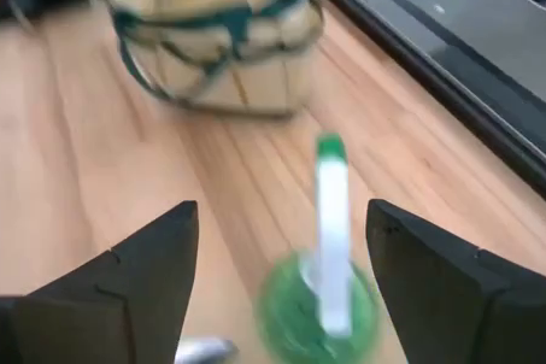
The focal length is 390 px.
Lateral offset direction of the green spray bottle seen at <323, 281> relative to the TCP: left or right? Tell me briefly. Confirmed: right.
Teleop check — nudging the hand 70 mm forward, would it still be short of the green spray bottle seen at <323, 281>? Nope.
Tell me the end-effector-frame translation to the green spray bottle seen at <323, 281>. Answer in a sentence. It's 24 mm right, 65 mm down and 51 mm forward.
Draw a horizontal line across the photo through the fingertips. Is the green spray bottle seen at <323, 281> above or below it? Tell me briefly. The green spray bottle seen at <323, 281> appears below the fingertips in the photo.
